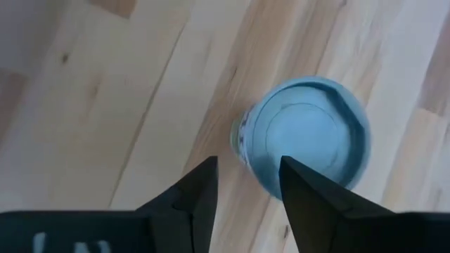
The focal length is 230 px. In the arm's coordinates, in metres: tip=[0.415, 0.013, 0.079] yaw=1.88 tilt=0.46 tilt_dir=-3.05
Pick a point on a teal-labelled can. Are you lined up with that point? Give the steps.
Teal-labelled can: pixel (305, 124)
Spot straight below the gripper: (247, 166)
Error right in the picture ≈ 0.031 m
Error up in the picture ≈ 0.023 m
Picture right, in the arm's axes = (cos(yaw), sin(yaw)) = (cos(1.88), sin(1.88)) = (-0.304, 0.953)
Picture up, in the arm's axes = (-sin(yaw), cos(yaw)) = (-0.953, -0.304)
Move = error right * picture right + error up * picture up = 0.031 * (-0.304, 0.953) + 0.023 * (-0.953, -0.304) = (-0.031, 0.023) m
Goal = tip + move = (0.415, 0.013) + (-0.031, 0.023) = (0.384, 0.036) m
Distance to move = sqrt((-0.031)^2 + 0.023^2) = 0.039 m
Lined up (within 0.02 m)? 0.039 >= 0.02, so no
